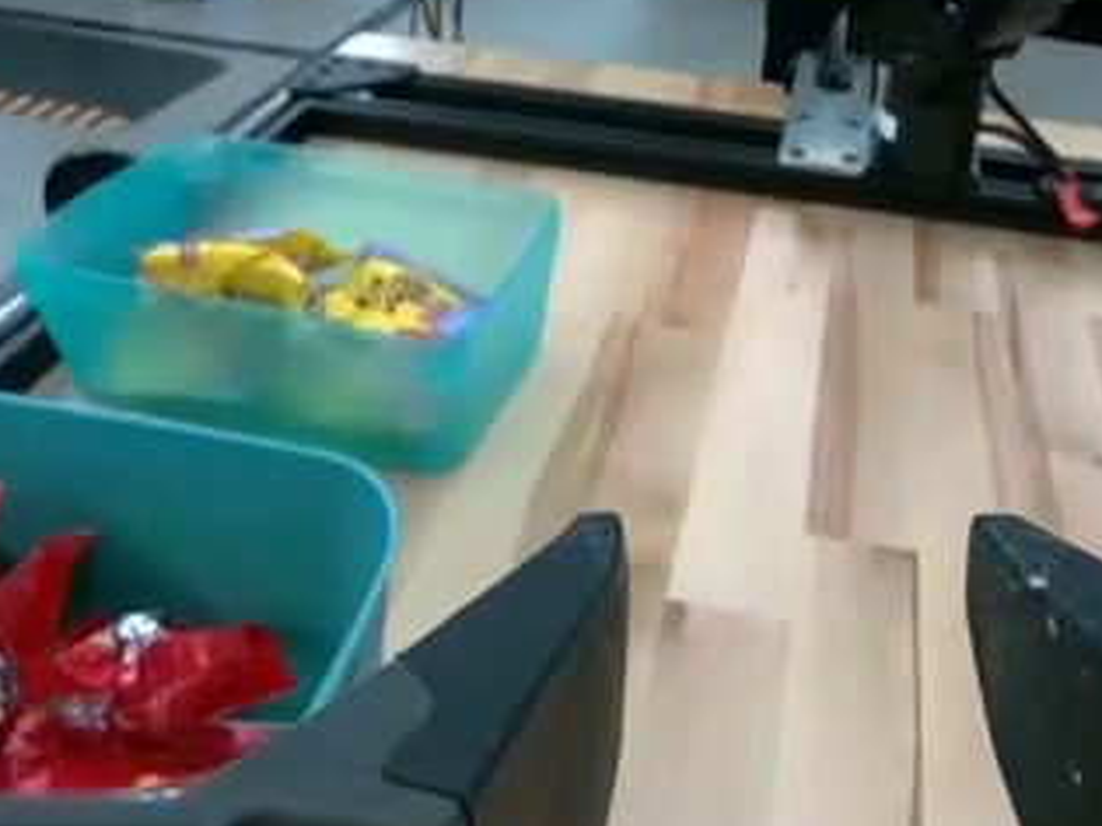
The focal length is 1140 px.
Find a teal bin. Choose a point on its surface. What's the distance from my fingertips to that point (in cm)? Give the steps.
Where the fingertips would meet: at (804, 562), depth ≈ 11.0 cm
Teal bin: at (225, 365), depth ≈ 42.3 cm
Ahead = object depth - fingertip depth = 42.3 - 11.0 = 31.3 cm
Right of the fingertips ≈ -18.7 cm
Down from the fingertips ≈ -1.8 cm
Straight-line distance = √(ahead² + right² + down²) = √(31.3² + (-18.7)² + (-1.8)²) = 36.5 cm
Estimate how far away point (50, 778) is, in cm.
28.7
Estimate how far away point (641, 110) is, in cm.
70.5
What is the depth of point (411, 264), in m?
0.51
